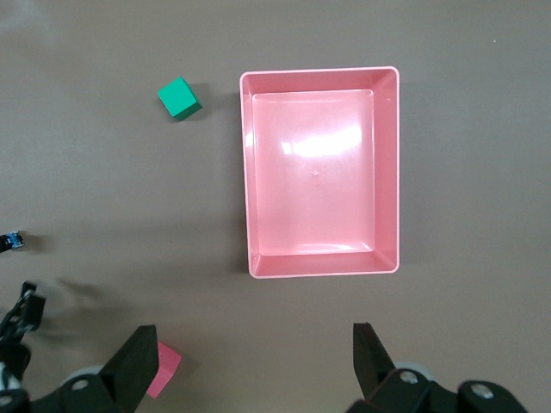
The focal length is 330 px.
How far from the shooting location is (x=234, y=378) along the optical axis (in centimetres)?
66.5

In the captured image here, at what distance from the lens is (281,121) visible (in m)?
0.60

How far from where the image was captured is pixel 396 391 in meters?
0.10

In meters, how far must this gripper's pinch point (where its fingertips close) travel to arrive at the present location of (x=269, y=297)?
0.49

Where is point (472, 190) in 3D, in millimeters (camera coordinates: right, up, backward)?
(361, 32, -613)

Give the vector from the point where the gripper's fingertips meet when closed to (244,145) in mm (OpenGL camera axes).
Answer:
(-43, 158, -366)

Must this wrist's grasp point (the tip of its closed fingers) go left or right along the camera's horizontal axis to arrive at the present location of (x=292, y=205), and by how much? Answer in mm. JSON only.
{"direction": "right", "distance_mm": 38}

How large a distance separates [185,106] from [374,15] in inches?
14.36

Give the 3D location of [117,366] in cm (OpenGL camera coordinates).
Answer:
(-5.6, -5.5, -11.5)

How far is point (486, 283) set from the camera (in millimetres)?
636

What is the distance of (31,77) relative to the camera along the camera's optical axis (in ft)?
1.95

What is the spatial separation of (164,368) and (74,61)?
0.58m

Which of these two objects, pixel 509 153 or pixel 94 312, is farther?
pixel 94 312

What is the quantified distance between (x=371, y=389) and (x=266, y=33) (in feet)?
1.96

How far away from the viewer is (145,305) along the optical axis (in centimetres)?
64.7

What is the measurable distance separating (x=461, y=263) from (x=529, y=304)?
158 millimetres

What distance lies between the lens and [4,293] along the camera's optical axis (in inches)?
25.43

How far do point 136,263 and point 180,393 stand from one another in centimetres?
28.2

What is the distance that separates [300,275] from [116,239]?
35.6cm

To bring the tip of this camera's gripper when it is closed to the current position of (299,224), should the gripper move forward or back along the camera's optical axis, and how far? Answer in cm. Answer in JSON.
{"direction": "forward", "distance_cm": 46.1}

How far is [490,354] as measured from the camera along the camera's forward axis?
65.3 centimetres

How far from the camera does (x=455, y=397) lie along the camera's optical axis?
100 mm

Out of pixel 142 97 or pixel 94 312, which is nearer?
pixel 142 97

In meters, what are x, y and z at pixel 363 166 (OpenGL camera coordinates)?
(0.157, 0.076, -0.609)

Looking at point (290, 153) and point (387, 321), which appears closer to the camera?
point (290, 153)
